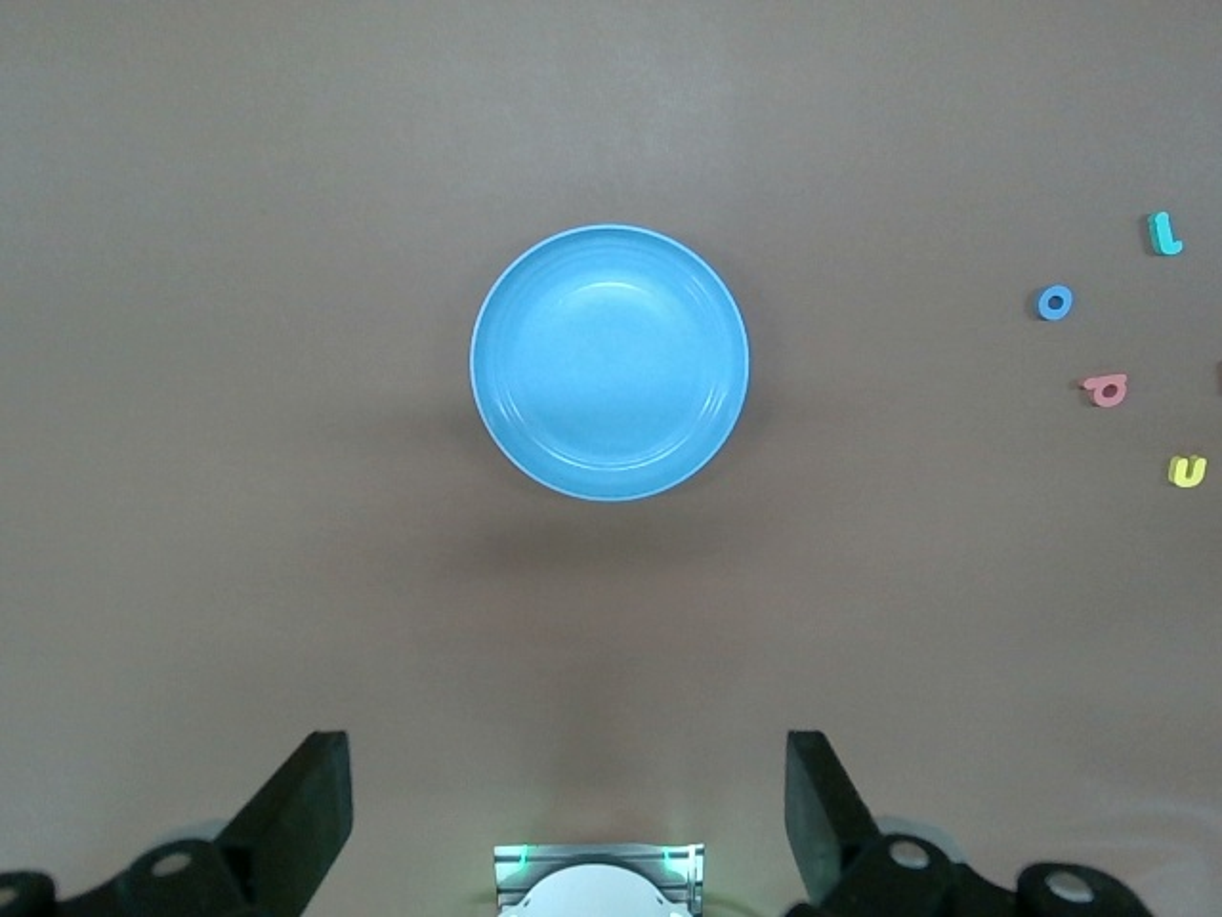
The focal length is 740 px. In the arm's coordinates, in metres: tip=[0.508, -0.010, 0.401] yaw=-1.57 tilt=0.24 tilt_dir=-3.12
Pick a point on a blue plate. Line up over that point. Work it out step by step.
Blue plate: pixel (611, 362)
Going straight down, the gripper lands at: (598, 376)
Gap right in the image: about 0.010 m
Gap up in the image: about 0.010 m
Image right, in the arm's axes = (cos(yaw), sin(yaw)) = (cos(-1.57), sin(-1.57)) = (0.001, -1.000)
Image up, in the arm's axes = (-sin(yaw), cos(yaw)) = (1.000, 0.001)
Move = gap right * image right + gap up * image up = 0.010 * (0.001, -1.000) + 0.010 * (1.000, 0.001) = (0.010, -0.010) m
New position = tip + move = (0.508, -0.010) + (0.010, -0.010) = (0.518, -0.020) m
Length of the move = sqrt(0.010^2 + (-0.010)^2) = 0.014 m
Lined up already (within 0.02 m)? 0.014 < 0.02, so yes
